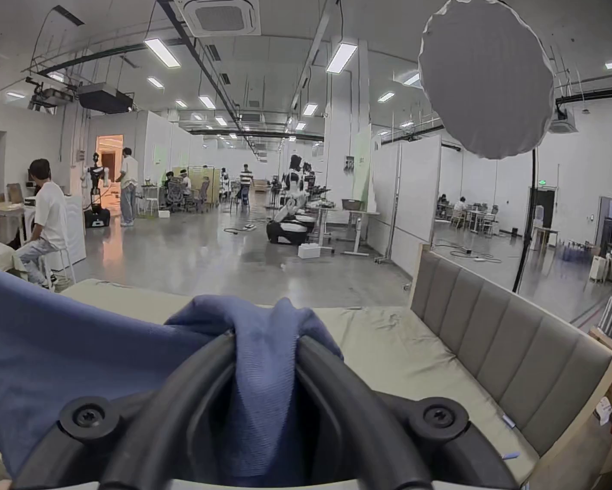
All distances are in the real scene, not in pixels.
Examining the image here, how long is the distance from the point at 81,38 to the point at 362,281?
8.958 m

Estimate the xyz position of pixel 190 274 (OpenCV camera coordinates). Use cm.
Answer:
(-132.7, 37.2, 263.1)

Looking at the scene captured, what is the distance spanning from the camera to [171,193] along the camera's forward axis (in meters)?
6.194

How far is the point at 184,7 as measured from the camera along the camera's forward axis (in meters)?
1.741

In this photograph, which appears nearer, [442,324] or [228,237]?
[442,324]

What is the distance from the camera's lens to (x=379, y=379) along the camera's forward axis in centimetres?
80.3

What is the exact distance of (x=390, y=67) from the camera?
635.1 centimetres

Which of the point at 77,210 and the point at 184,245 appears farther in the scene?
the point at 184,245

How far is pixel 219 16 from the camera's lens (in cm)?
204.3

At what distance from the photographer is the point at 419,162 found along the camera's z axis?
112.92 inches

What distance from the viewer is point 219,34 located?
2.486 meters

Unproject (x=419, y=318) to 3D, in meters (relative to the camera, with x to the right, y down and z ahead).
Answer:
(0.628, 0.409, 1.243)

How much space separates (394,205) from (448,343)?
289.9cm

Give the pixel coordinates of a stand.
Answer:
[485,78]

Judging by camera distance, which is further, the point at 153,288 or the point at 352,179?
the point at 352,179

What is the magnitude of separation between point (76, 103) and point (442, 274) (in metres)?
9.157

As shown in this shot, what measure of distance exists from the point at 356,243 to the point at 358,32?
5.516 metres

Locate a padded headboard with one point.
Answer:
(499,338)

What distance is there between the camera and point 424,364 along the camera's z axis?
0.870 metres

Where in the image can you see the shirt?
(263, 386)
